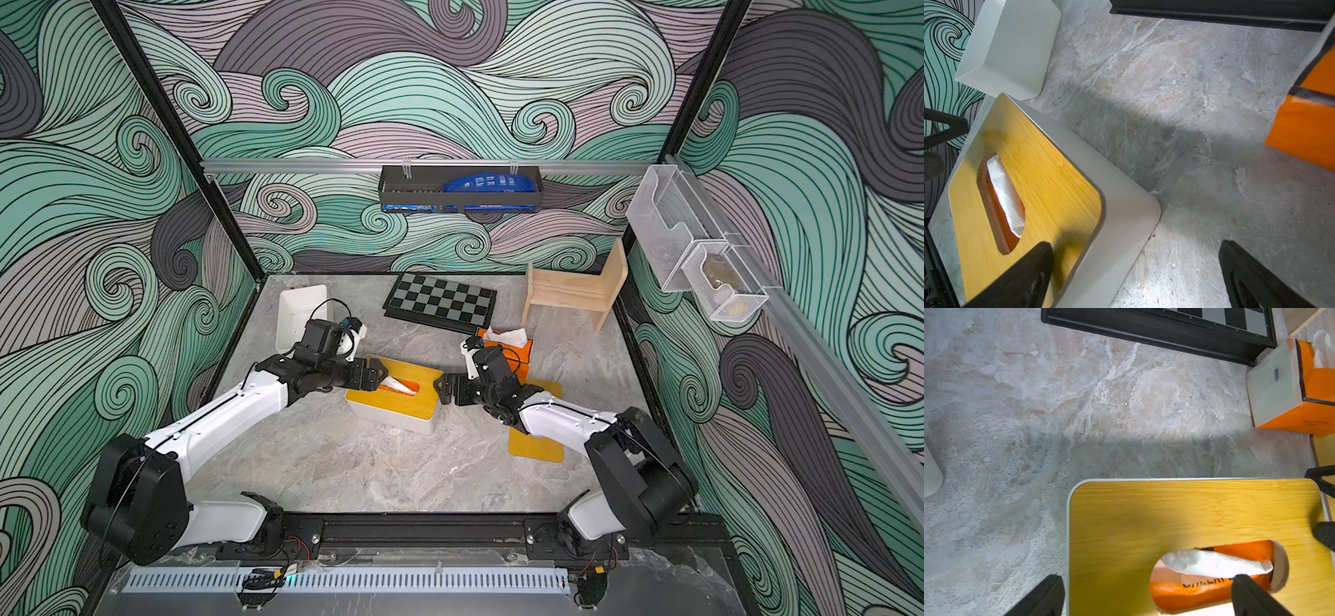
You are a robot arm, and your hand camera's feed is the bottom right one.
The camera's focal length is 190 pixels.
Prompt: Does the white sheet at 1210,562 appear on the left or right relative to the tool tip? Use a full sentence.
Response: Horizontally, the white sheet at 1210,562 is offset from the gripper to the right.

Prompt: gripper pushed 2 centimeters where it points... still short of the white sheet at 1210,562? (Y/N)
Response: Y

